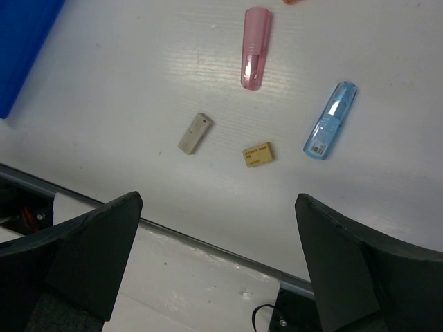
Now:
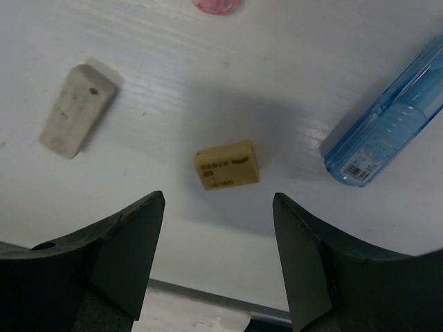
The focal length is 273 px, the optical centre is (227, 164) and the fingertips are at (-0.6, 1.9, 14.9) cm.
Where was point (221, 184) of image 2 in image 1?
[255, 162]
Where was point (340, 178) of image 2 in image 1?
[310, 154]
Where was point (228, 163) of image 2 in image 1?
[257, 150]
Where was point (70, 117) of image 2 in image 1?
[193, 133]
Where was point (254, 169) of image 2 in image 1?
[269, 153]
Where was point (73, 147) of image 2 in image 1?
[191, 147]
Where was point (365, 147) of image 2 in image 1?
[317, 136]
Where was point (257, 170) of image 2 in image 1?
[271, 153]
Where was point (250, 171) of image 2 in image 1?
[268, 154]
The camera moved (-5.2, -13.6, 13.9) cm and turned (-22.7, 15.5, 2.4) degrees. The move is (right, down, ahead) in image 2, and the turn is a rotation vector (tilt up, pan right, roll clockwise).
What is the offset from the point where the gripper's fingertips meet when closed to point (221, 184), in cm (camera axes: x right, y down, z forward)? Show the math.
Same point in image 1: (255, 162)
Lens distortion: small
With the camera's turn undone = (255, 162) rotated by (22.7, -15.5, -2.4) degrees = (176, 46)
Parallax in y = 46 − 184 = -138 px
Pixels from centre = 46 − 164 = -118 px
Depth = (focal length × move down − pixels from centre × move ahead) ÷ parallax = (273 × (-13.6) − (-118) × 13.9) ÷ (-138) = (-3712.8 − (-1640.2)) ÷ (-138) = -2072.6 ÷ (-138) = 15.0 cm
Right of the camera = (x − centre x) × depth ÷ focal length = (221 − 227) × 15.0 ÷ 273 = -0.3 cm
Down from the camera = (y − centre y) × depth ÷ focal length = (184 − 164) × 15.0 ÷ 273 = 1.1 cm
Offset = (right, down, depth) − fingertips = (-0.3, 1.1, 15.0) − (-0.6, 1.9, 14.9) = (0.3, -0.8, 0.1) cm
Between the fingers? maybe
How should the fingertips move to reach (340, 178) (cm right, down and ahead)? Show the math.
Same point in image 1: (310, 154)
Lens distortion: small
With the camera's turn undone = (310, 154) rotated by (22.7, -15.5, -2.4) degrees = (234, 38)
Parallax in y = 38 − 178 = -140 px
Pixels from centre = 38 − 164 = -126 px
Depth = (focal length × move down − pixels from centre × move ahead) ÷ parallax = (273 × (-13.6) − (-126) × 13.9) ÷ (-140) = (-3712.8 − (-1751.4)) ÷ (-140) = -1961.4 ÷ (-140) = 14.0 cm
Right of the camera = (x − centre x) × depth ÷ focal length = (340 − 227) × 14.0 ÷ 273 = 5.8 cm
Down from the camera = (y − centre y) × depth ÷ focal length = (178 − 164) × 14.0 ÷ 273 = 0.7 cm
Offset = (right, down, depth) − fingertips = (5.8, 0.7, 14.0) − (-0.6, 1.9, 14.9) = (6.4, -1.2, -0.9) cm
Between the fingers? no
